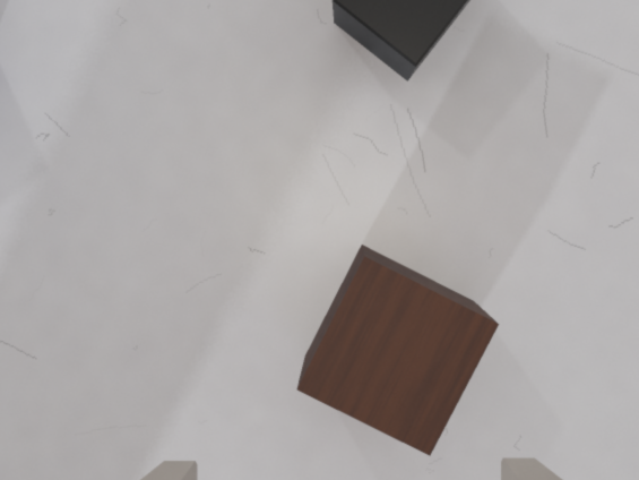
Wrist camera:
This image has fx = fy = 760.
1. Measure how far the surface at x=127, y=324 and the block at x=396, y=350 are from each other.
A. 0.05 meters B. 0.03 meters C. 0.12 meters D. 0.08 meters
C. 0.12 meters
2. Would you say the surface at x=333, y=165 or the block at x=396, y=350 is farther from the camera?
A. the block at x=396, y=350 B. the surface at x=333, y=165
B. the surface at x=333, y=165
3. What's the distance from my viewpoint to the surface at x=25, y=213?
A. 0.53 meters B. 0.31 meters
B. 0.31 meters
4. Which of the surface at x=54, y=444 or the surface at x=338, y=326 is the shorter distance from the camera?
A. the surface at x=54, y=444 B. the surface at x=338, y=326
B. the surface at x=338, y=326
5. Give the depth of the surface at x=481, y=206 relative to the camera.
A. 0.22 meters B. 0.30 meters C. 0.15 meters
B. 0.30 meters
